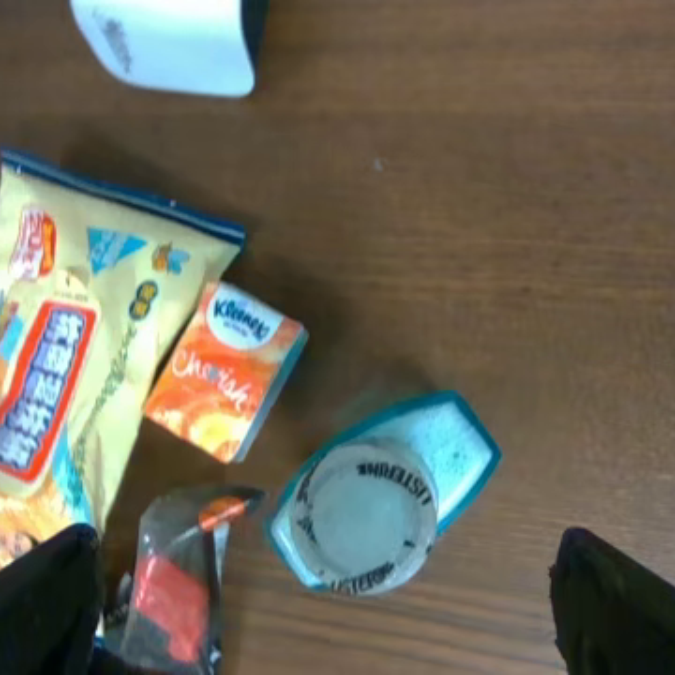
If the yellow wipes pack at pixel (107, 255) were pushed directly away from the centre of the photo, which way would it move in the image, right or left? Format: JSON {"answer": "left"}
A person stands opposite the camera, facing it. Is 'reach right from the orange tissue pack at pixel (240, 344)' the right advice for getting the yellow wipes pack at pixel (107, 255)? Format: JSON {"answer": "yes"}
